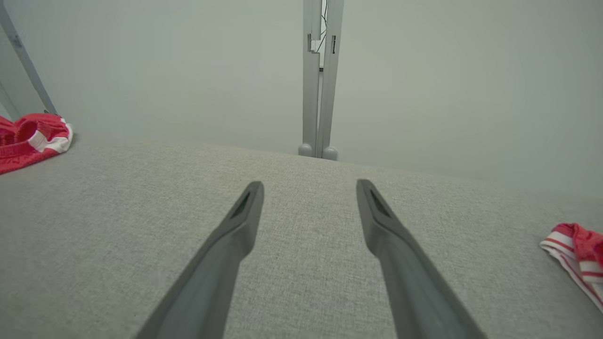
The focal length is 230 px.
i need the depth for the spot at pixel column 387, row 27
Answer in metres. Approx. 0.452 m.
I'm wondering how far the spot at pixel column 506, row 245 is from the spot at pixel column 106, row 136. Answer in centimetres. Approx. 56.0 cm.
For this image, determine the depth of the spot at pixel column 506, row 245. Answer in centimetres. Approx. 19.9 cm.
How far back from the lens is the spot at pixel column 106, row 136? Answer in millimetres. Approx. 385 mm.
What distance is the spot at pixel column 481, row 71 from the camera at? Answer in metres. Approx. 0.448 m.
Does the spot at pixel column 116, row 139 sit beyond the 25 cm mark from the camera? Yes.
